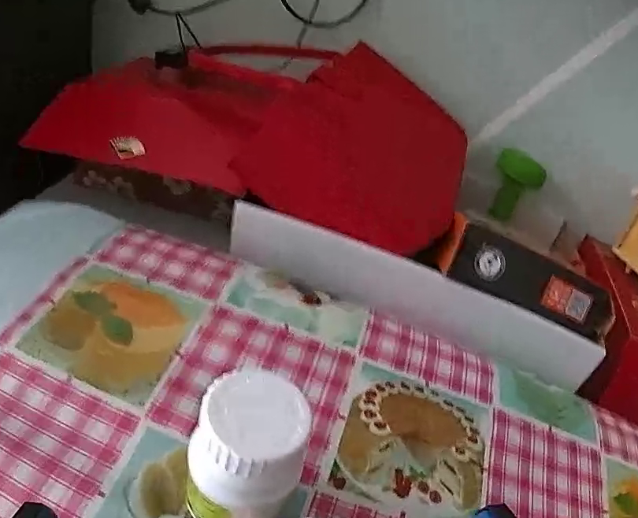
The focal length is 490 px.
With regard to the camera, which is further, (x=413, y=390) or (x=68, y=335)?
(x=413, y=390)

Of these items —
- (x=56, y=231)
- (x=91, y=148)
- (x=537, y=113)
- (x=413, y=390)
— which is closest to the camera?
(x=413, y=390)

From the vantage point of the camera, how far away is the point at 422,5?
60.1cm

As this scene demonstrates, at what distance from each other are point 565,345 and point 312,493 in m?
0.309

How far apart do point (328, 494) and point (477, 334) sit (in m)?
0.244

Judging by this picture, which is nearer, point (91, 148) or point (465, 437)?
point (465, 437)

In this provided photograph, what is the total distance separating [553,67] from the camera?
590 mm

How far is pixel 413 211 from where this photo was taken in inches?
17.11

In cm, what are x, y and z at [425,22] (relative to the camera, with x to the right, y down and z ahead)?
(15.4, -33.8, 61.3)

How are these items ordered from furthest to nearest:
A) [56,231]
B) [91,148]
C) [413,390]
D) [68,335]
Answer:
1. [91,148]
2. [56,231]
3. [413,390]
4. [68,335]

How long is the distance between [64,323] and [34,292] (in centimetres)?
4.9

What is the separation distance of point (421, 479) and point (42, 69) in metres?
0.660

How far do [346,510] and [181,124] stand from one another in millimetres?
443

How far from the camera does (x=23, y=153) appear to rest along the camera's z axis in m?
0.573

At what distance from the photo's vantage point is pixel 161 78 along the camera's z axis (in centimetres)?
59.6

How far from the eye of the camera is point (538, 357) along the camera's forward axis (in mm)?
449

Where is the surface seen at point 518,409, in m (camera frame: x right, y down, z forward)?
(0.174, 0.120, 0.375)

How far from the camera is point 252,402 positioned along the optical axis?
0.205m

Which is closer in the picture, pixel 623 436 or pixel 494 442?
pixel 494 442

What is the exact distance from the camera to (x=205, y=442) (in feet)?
0.641

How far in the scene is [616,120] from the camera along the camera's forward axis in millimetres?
592

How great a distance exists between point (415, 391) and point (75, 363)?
0.848ft

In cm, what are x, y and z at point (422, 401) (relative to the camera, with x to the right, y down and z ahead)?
(8.2, 10.8, 35.7)
